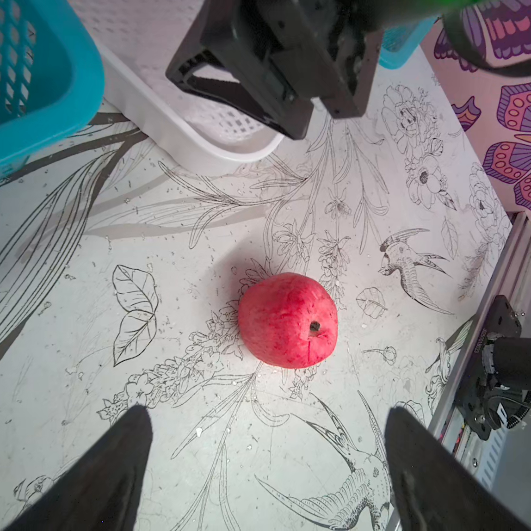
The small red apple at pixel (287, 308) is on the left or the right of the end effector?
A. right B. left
A. right
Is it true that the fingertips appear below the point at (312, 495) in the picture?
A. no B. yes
A. no
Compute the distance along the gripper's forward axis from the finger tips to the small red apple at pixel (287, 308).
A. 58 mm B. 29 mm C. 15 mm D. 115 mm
D. 115 mm
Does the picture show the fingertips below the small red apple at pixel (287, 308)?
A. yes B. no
A. yes
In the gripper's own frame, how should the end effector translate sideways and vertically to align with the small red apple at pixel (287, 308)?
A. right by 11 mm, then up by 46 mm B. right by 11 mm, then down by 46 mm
B. right by 11 mm, then down by 46 mm
